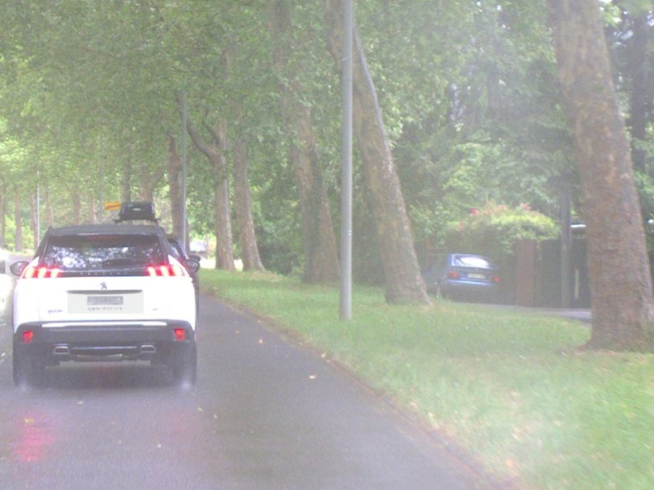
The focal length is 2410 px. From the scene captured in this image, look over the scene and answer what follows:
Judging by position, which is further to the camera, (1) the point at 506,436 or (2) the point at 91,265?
(2) the point at 91,265

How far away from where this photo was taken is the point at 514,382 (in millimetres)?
20595

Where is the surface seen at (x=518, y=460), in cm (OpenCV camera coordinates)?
(117, 131, 1484)

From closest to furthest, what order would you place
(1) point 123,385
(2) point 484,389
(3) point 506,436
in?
(3) point 506,436 < (2) point 484,389 < (1) point 123,385

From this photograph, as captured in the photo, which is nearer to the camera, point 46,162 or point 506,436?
point 506,436

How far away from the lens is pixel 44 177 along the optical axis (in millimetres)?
21911

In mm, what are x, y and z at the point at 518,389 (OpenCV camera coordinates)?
(1577, 1189, 19955)

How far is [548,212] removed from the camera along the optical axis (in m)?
66.3

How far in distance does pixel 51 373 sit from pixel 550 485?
9.20 metres

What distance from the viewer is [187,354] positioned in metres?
22.2

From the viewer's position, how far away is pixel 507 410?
1733 centimetres

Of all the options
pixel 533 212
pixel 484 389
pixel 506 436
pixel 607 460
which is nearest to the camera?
pixel 607 460

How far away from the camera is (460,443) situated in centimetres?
1677

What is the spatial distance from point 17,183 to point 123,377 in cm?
203

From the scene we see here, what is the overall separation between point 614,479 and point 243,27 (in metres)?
49.4

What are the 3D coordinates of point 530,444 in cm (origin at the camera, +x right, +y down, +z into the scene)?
(130, 127, 1546)

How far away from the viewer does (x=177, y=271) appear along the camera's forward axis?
72.4ft

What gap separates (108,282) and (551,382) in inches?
170

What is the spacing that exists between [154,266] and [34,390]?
1.63 m

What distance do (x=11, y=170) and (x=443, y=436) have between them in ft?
20.5

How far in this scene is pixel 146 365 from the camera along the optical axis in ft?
72.8

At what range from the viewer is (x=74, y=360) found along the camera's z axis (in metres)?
22.1
